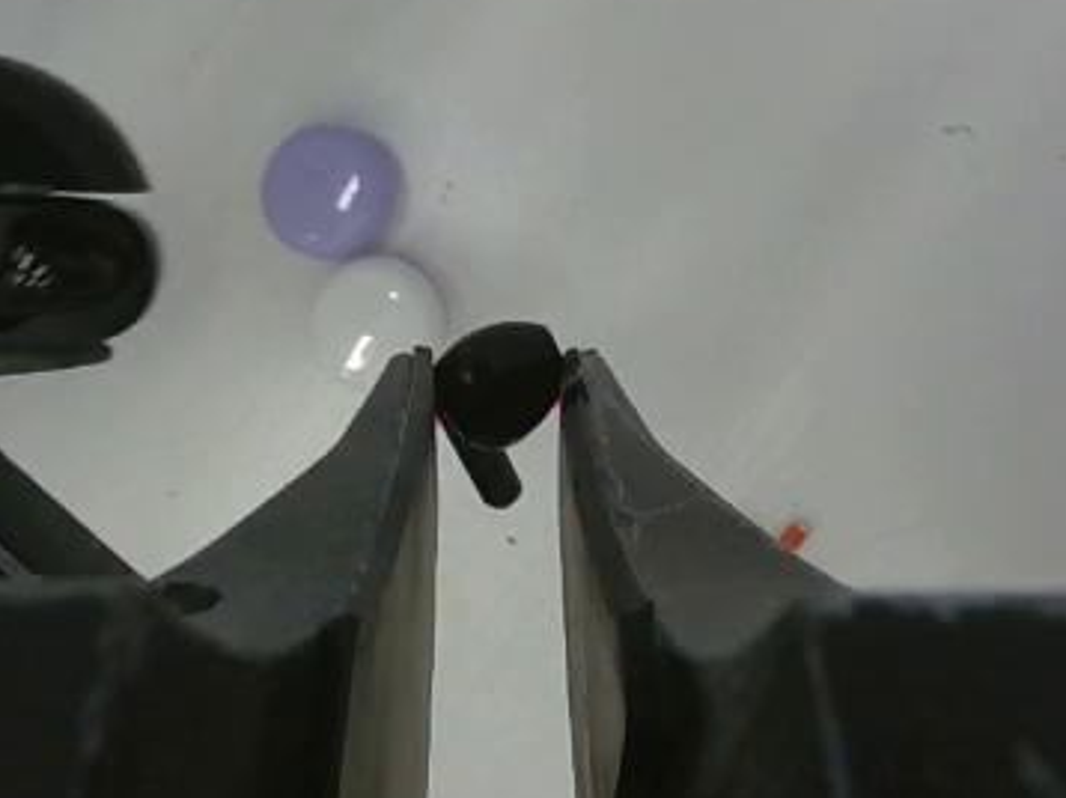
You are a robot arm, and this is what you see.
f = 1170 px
Query: Would a 3 cm slot accommodate the black earbud at (501, 373) widthwise? Write 1 for yes and 0 for no.
Result: 1
